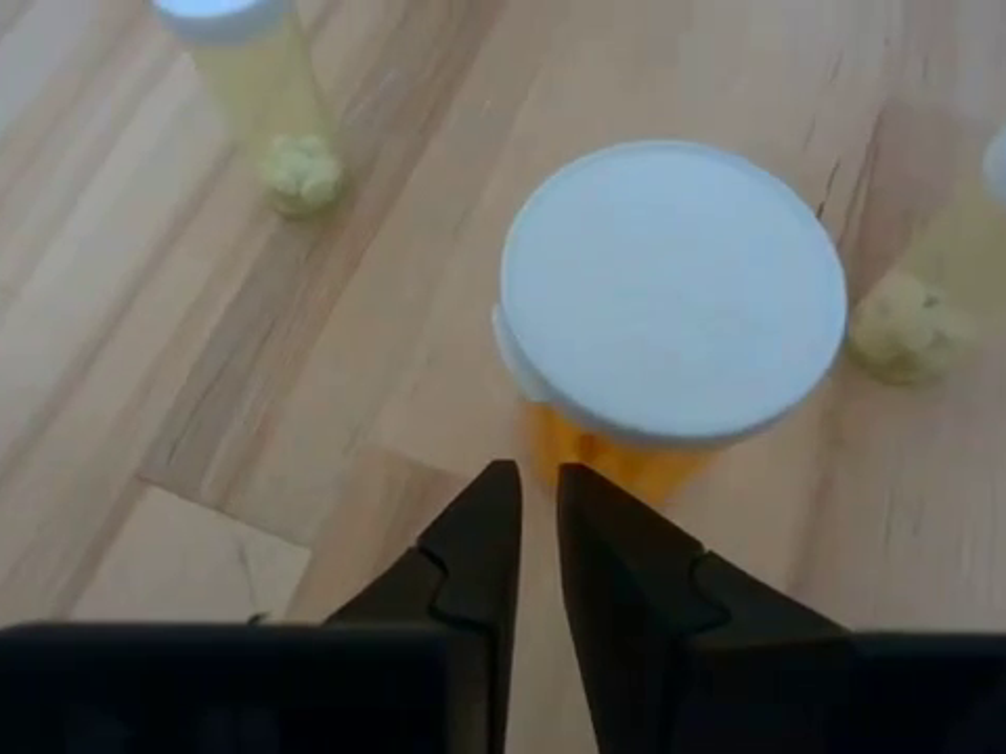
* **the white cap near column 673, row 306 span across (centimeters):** 4
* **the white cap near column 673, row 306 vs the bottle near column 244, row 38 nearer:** white cap
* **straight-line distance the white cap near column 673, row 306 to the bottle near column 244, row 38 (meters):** 0.10
